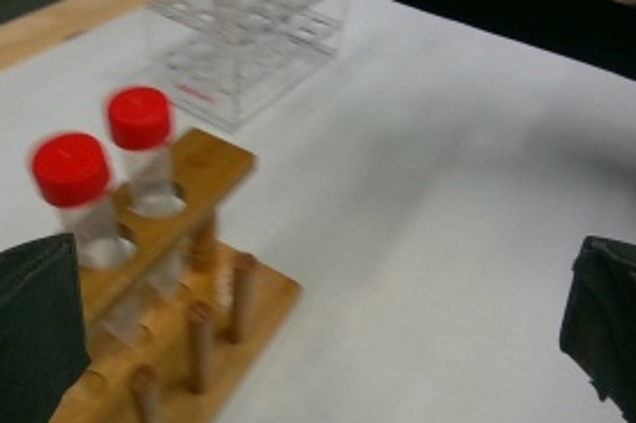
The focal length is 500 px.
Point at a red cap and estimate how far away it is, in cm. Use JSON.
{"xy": [139, 125], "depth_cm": 15.3}
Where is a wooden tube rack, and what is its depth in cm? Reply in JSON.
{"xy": [93, 421], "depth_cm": 20.5}
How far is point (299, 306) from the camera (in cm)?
27.2
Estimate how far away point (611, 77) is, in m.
0.47
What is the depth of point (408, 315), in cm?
27.3
